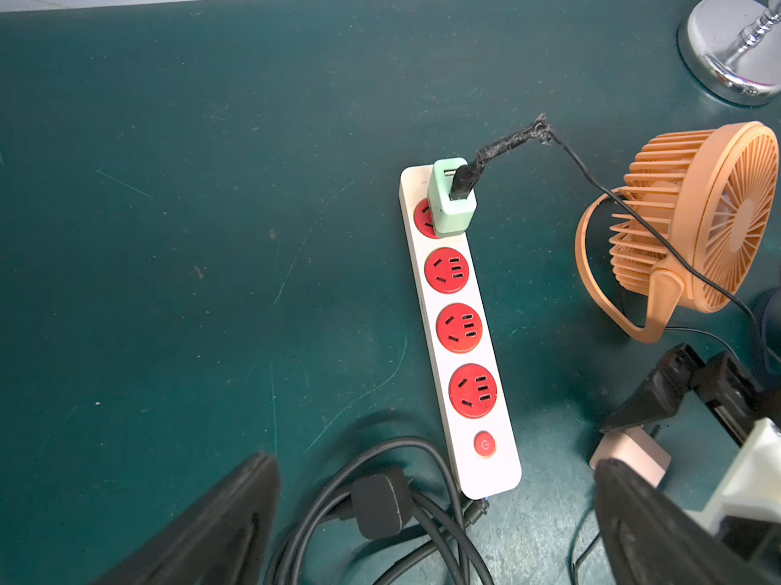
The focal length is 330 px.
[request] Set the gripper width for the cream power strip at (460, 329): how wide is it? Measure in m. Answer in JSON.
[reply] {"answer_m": 0.048}
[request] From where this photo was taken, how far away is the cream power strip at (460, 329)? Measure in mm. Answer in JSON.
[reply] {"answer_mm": 252}
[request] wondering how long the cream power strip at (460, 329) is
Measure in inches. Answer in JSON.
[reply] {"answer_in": 9.6}
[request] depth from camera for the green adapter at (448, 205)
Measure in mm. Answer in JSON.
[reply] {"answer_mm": 231}
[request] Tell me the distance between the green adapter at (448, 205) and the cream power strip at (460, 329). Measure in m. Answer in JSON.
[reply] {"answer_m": 0.086}
